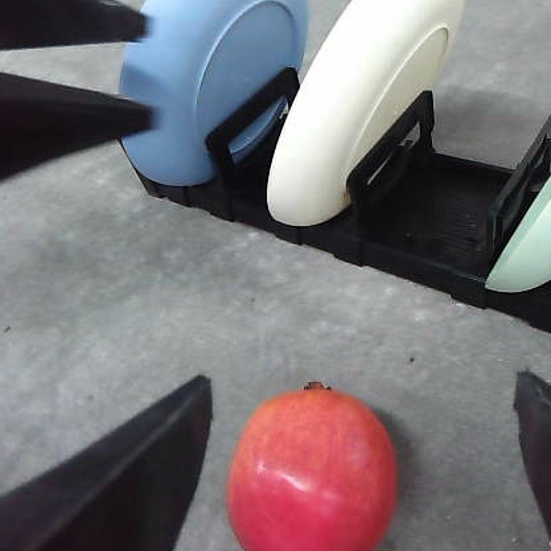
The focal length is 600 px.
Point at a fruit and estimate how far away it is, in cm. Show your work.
Pixel: (313, 469)
Edges: (229, 476), (395, 476)
Apparent size = 395 − 229 = 166 px
True size ≈ 7.3 cm
Depth = focal length × true size ÷ apparent size = 600 × 7.3 ÷ 166 = 26.4 cm
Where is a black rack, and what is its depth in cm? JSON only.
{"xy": [431, 218], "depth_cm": 42.8}
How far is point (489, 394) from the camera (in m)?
0.332
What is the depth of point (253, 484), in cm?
25.2
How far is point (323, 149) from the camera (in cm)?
32.2
